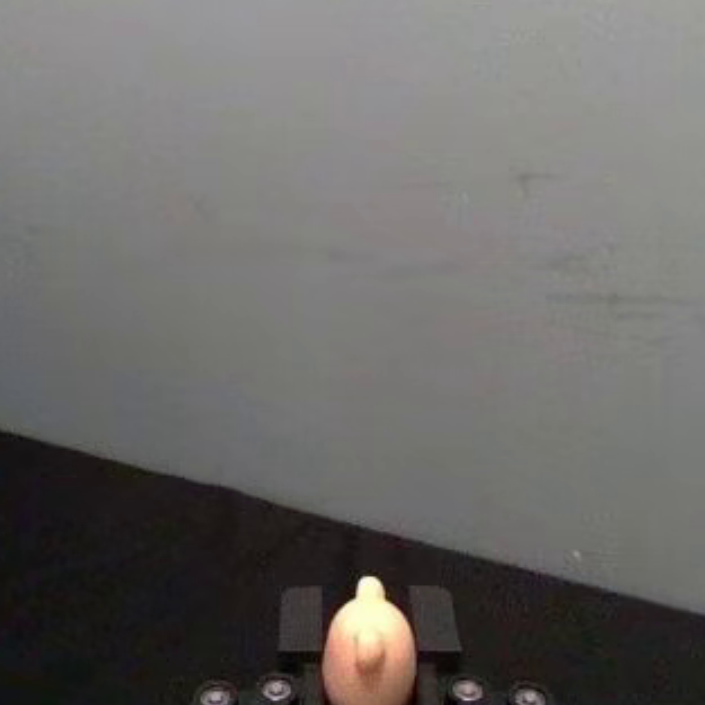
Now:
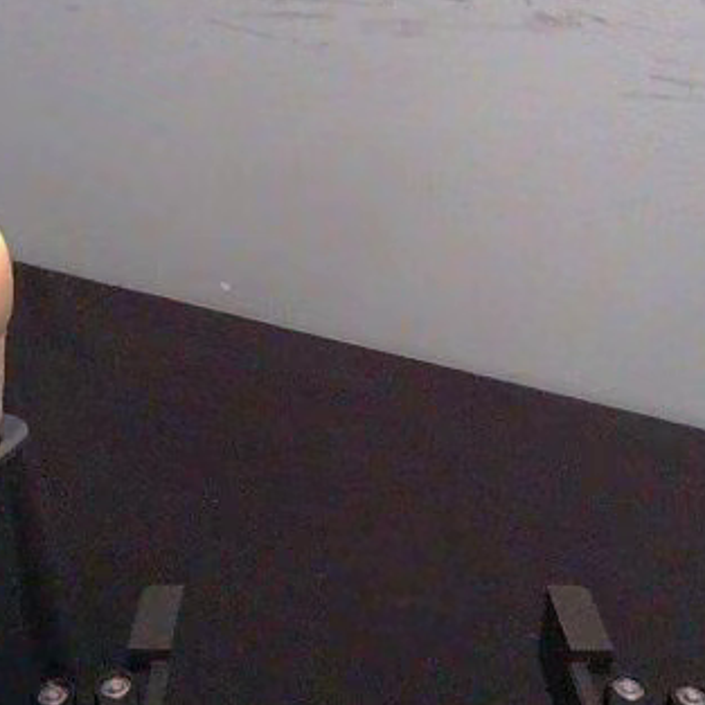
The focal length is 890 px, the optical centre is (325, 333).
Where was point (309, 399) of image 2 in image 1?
[683, 689]
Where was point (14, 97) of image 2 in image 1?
[368, 391]
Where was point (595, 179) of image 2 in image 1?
out of view
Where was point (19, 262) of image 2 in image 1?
[376, 532]
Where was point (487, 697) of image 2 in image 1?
out of view
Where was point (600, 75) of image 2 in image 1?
out of view
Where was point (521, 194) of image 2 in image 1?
out of view
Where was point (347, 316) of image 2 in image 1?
out of view
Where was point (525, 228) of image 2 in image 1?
out of view
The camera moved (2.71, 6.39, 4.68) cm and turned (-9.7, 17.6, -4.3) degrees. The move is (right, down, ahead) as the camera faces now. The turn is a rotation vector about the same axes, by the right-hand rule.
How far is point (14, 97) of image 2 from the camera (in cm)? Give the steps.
Same point in image 1: (368, 391)
Lens distortion: small
With the camera's turn undone = (368, 391) rotated by (9.7, -17.6, 4.3) degrees = (90, 231)
Parallax in y = 231 − 97 = 134 px
Pixels from centre = 231 − 333 = -102 px
Depth = (focal length × move down − pixels from centre × move ahead) / parallax = (890 × 6.39 − (-102) × 4.68) / 134 = (5687.1 − (-477.36)) / 134 = 6164.46 / 134 = 46.0 cm
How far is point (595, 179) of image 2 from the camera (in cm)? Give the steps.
Same point in image 1: out of view, so can't triangulate
Estimated depth ≈ 37.4 cm
